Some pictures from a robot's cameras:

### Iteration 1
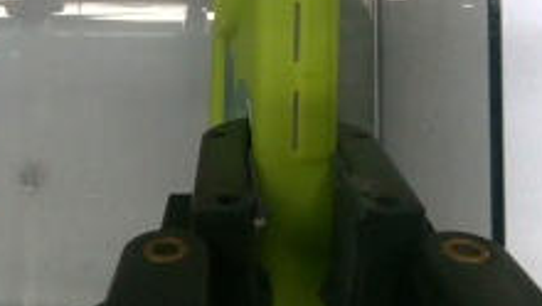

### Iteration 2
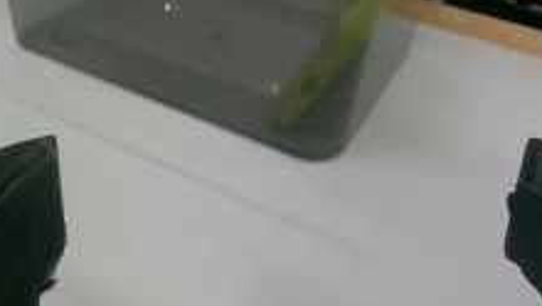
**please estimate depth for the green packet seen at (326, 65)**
23.8 centimetres.

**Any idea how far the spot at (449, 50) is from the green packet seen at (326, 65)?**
17.9 centimetres.

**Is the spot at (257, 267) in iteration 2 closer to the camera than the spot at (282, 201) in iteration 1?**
No.

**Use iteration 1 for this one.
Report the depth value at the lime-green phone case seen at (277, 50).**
8.1 centimetres.

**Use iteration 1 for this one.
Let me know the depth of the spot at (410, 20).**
16.6 centimetres.

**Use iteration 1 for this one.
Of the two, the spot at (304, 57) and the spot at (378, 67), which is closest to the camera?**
The spot at (304, 57).

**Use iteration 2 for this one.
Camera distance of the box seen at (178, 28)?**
25.9 centimetres.

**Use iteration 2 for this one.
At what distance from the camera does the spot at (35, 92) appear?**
29.0 centimetres.

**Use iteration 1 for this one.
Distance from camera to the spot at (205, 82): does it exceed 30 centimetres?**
No.

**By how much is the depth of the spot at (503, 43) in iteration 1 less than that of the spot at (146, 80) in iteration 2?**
12.3 centimetres.

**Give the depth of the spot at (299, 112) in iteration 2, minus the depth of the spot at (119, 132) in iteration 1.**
8.5 centimetres.

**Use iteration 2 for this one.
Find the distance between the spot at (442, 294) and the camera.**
21.9 centimetres.

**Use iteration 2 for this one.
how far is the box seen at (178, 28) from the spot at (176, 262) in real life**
11.5 centimetres.

